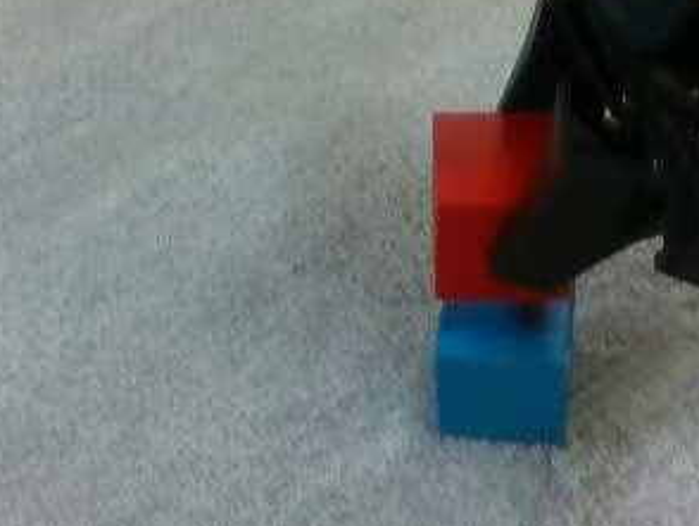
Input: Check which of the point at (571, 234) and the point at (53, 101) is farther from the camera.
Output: the point at (53, 101)
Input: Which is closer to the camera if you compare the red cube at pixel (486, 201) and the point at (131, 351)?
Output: the red cube at pixel (486, 201)
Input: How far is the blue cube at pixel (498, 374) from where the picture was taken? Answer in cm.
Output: 38.9 centimetres
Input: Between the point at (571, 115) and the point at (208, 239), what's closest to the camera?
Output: the point at (571, 115)
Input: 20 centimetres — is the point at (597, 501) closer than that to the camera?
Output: nope
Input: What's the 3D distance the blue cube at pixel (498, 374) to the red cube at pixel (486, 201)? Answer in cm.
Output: 5.8 centimetres
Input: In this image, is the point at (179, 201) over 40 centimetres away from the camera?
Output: yep
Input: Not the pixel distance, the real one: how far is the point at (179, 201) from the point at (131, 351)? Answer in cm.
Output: 6.4 centimetres
